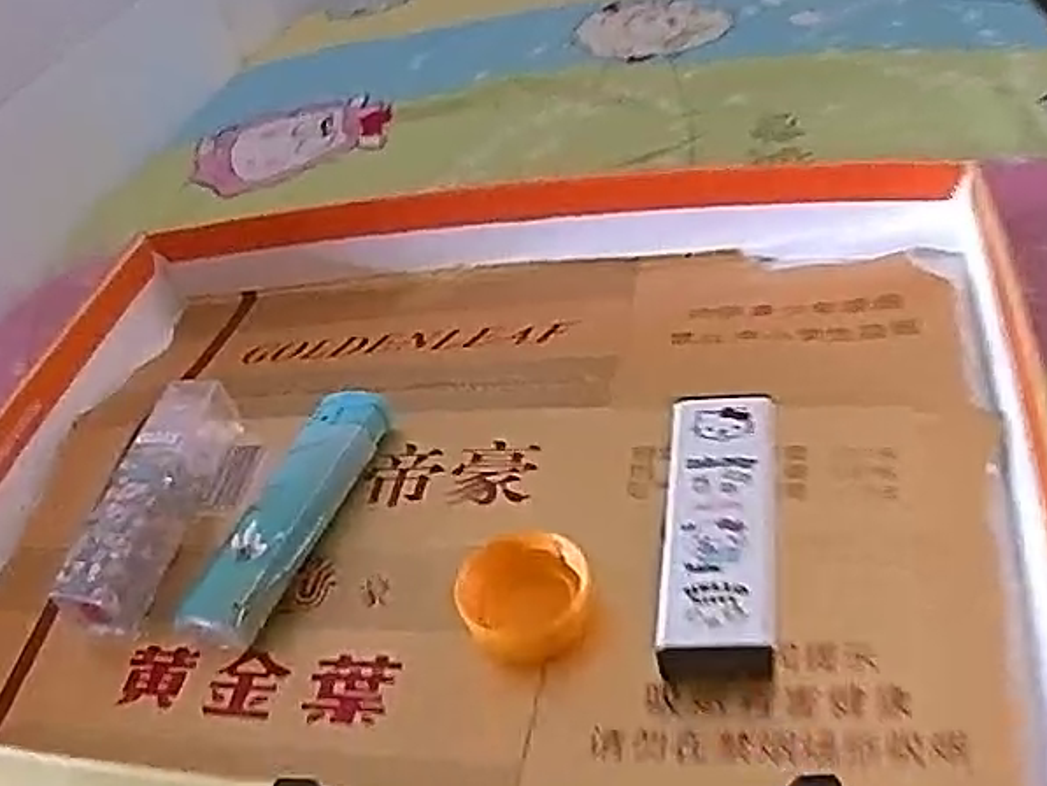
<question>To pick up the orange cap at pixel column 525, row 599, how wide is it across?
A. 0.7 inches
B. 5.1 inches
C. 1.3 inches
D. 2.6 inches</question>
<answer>C</answer>
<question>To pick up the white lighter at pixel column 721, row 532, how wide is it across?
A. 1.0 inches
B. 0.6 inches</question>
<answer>A</answer>
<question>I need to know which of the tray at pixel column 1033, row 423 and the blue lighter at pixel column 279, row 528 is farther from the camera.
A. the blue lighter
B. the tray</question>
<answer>A</answer>
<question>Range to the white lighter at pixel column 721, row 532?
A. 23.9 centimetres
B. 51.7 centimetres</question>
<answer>A</answer>
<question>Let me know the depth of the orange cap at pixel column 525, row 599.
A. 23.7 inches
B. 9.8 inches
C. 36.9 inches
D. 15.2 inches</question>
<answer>B</answer>
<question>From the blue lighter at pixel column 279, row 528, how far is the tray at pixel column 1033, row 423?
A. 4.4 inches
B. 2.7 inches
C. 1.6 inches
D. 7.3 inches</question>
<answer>D</answer>
